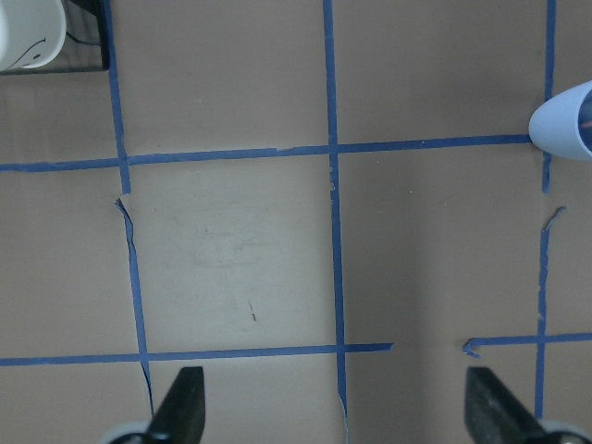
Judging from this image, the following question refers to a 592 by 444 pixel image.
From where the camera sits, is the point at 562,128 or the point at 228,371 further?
the point at 228,371

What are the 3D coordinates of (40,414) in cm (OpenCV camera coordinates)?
(-33.4, 24.9, 54.6)

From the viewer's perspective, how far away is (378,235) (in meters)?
0.504

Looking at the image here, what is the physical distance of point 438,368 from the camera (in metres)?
0.527

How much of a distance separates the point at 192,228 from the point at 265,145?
0.130 m

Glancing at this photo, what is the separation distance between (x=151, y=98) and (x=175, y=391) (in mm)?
426

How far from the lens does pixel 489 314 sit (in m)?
0.515

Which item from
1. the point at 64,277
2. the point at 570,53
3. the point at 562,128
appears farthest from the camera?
the point at 64,277

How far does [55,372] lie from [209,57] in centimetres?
43.0

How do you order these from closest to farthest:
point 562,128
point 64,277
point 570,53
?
point 562,128
point 570,53
point 64,277

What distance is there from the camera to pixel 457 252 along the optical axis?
0.505 meters

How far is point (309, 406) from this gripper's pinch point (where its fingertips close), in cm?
41.6

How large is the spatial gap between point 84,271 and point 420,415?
17.75 inches

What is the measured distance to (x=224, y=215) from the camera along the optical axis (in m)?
0.504

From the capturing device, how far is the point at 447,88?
0.477 meters

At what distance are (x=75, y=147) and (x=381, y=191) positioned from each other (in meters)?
0.358

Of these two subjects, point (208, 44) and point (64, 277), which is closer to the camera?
point (208, 44)

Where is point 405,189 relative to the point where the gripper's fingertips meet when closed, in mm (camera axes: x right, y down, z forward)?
(110, -96, 335)

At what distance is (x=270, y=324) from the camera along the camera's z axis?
0.523m

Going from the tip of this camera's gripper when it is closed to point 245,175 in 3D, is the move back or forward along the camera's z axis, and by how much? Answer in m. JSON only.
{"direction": "forward", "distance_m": 0.336}

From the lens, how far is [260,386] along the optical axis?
53.5 centimetres

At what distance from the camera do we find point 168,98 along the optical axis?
484mm

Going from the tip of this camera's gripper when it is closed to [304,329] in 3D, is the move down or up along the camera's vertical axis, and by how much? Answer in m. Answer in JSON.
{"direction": "down", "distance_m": 0.074}

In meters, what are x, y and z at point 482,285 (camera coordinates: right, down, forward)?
(0.217, 0.076, 0.510)

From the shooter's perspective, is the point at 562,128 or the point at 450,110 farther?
the point at 450,110

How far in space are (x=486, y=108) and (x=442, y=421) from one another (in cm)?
38.4

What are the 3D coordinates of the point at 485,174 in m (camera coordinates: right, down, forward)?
(0.212, -0.054, 0.491)
